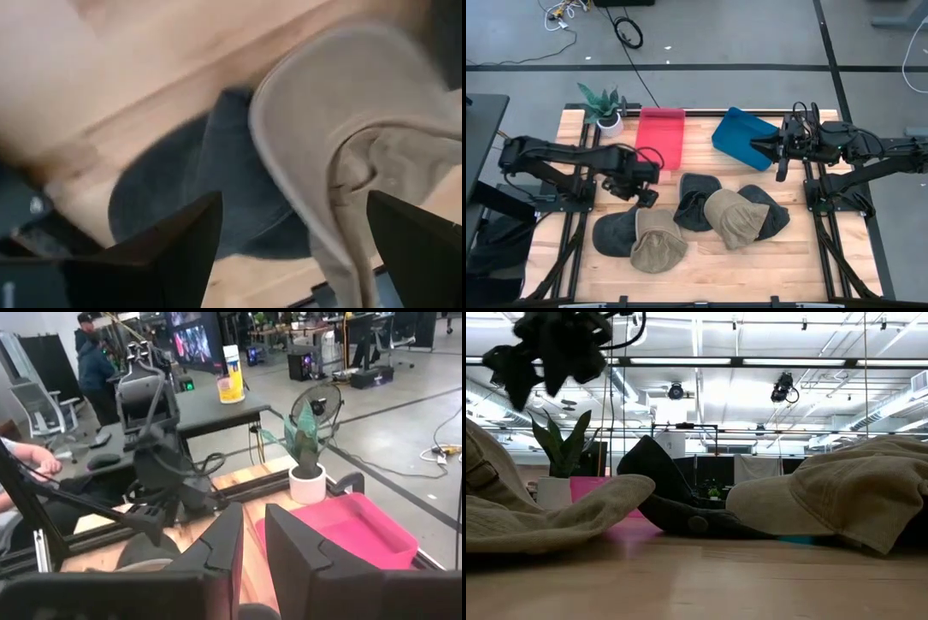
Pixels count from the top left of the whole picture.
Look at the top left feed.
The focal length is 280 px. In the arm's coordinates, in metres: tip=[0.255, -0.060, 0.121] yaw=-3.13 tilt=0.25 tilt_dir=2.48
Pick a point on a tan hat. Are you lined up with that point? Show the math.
Tan hat: pixel (355, 112)
Where the gripper would land: (261, 122)
Error right in the picture ~ 0.081 m
Error up in the picture ~ -0.007 m, after correcting for the viewing angle (in raw pixels, the point is above the landing spot)
Picture right, in the arm's axes = (cos(yaw), sin(yaw)) = (cos(-3.13), sin(-3.13)) = (-1.000, -0.012)
Picture up, in the arm's axes = (-sin(yaw), cos(yaw)) = (0.012, -1.000)
Move = error right * picture right + error up * picture up = 0.081 * (-1.000, -0.012) + (-0.007) * (0.012, -1.000) = (-0.081, 0.006) m
New position = tip + move = (0.255, -0.060) + (-0.081, 0.006) = (0.174, -0.054) m
Distance to move = sqrt((-0.081)**2 + 0.006**2) = 0.081 m
Lined up (within 0.02 m)? 0.081 >= 0.02, so no
